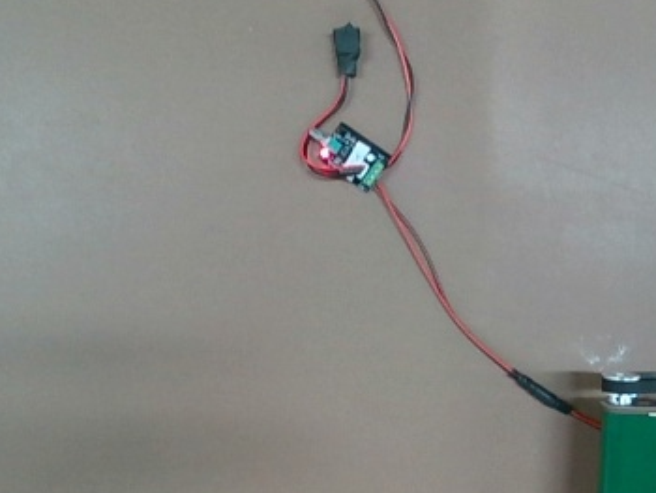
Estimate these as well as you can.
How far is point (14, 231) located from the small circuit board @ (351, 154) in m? 0.283
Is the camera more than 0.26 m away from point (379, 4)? Yes.
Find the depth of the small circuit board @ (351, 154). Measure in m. 0.585
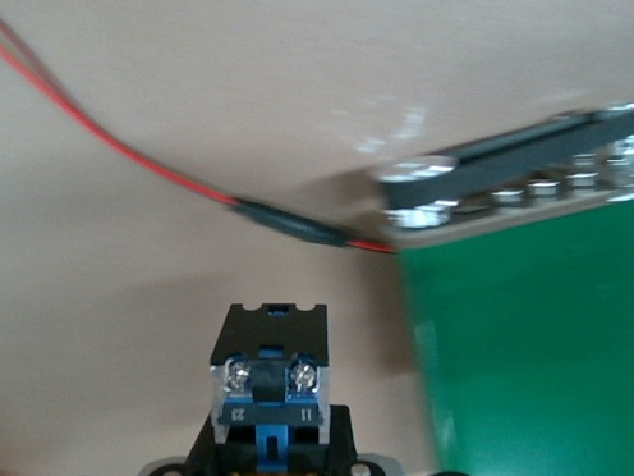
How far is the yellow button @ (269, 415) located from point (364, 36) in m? 0.169
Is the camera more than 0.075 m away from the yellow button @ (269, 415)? Yes.
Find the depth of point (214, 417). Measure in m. 0.127
